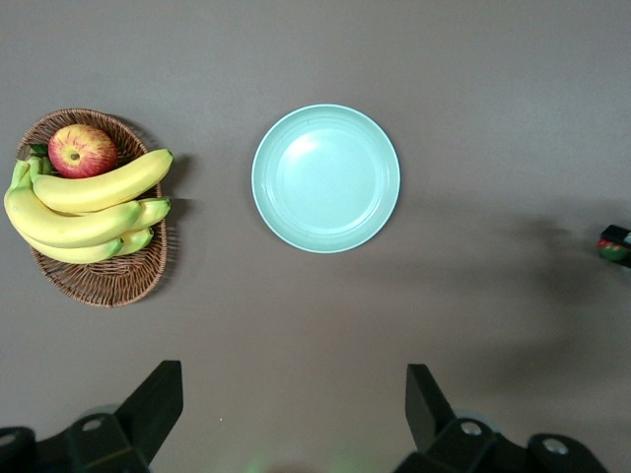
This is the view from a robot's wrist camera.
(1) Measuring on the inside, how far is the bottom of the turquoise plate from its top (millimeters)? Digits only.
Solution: 21
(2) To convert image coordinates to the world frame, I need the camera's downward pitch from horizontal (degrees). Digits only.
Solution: 77
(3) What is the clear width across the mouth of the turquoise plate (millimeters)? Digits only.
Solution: 187
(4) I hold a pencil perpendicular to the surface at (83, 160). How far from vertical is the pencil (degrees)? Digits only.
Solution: 6
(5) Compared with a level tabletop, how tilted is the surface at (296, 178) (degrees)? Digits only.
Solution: 1
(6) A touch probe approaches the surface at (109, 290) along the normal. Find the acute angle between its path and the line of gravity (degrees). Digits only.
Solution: 33
